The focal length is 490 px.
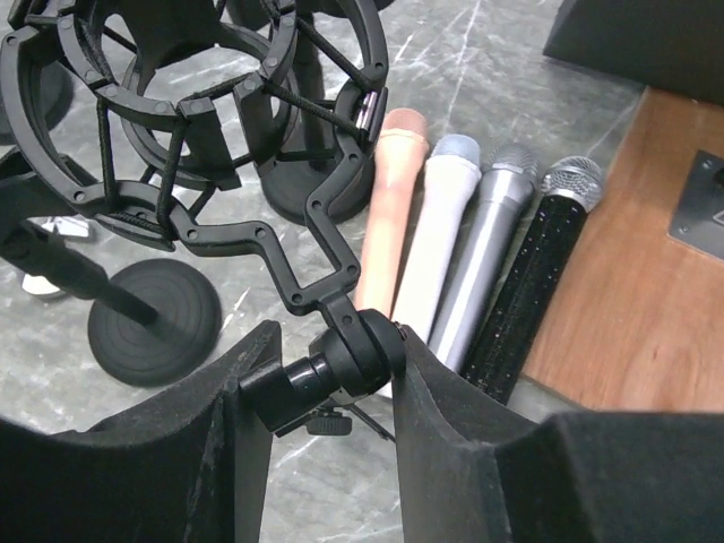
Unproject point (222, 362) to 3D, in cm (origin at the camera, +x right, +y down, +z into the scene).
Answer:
(-3.1, 2.0, 10.7)

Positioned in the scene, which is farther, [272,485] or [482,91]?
[482,91]

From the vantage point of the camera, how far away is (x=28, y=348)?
0.409 metres

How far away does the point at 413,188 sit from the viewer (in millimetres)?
448

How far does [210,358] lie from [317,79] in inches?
9.33

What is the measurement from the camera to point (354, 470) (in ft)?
1.241

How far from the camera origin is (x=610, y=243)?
16.83 inches

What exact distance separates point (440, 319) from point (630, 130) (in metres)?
0.268

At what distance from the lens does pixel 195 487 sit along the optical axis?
68mm

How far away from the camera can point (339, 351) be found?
0.113 meters

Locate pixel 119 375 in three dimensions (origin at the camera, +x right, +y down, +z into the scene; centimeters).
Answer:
(-19.5, 8.3, 38.8)

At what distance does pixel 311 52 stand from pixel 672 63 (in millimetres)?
313

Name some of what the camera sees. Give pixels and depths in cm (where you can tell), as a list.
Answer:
- peach microphone [394, 215]: 41.9 cm
- pale microphone [436, 226]: 41.2 cm
- shock mount [249, 235]
- wooden board [645, 339]: 39.9 cm
- silver microphone [489, 238]: 40.8 cm
- black microphone [543, 255]: 39.8 cm

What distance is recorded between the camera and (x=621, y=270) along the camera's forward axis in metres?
0.419

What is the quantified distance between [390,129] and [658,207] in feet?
0.817

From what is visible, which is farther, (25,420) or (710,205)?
(710,205)

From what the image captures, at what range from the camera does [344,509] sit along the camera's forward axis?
36.9cm

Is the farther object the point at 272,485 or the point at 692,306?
the point at 692,306
